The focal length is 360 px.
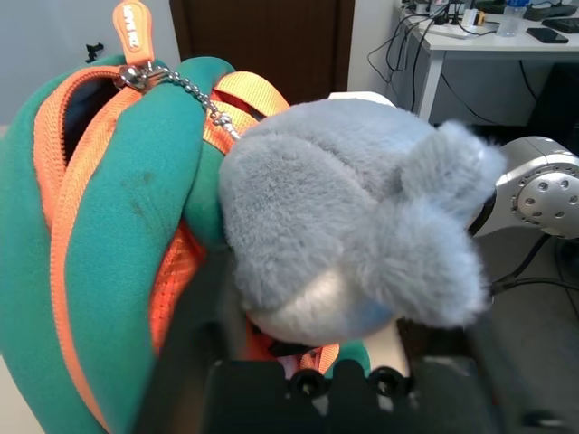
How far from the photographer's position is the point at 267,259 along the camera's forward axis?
93mm

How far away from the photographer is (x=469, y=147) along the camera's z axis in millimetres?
73

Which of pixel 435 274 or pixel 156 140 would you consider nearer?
pixel 435 274

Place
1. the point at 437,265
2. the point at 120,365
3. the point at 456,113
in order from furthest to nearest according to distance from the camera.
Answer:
the point at 456,113 > the point at 120,365 > the point at 437,265

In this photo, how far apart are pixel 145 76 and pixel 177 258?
0.069m

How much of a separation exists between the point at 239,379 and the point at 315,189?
0.046m

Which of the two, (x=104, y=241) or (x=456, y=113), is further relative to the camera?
(x=456, y=113)

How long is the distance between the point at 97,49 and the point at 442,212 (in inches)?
103.45

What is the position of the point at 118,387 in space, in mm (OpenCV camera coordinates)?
(-46, 45, 95)

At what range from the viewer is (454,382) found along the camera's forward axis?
2.40 inches

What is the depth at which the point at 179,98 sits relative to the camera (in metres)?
0.120

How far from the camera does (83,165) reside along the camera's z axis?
10.3cm

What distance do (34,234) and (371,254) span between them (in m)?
0.101

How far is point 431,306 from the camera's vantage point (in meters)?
0.069

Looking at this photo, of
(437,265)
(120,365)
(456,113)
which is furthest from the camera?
(456,113)

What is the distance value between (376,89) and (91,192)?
2.374 metres

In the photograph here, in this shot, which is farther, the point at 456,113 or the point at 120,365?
the point at 456,113

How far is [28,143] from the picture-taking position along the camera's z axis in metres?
0.112

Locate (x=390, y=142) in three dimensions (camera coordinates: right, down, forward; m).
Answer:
(0.025, -0.020, 0.090)

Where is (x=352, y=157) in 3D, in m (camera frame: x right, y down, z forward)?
(0.015, -0.015, 0.089)

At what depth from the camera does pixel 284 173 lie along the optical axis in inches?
3.68

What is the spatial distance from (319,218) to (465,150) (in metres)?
0.034

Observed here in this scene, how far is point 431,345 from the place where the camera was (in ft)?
0.240
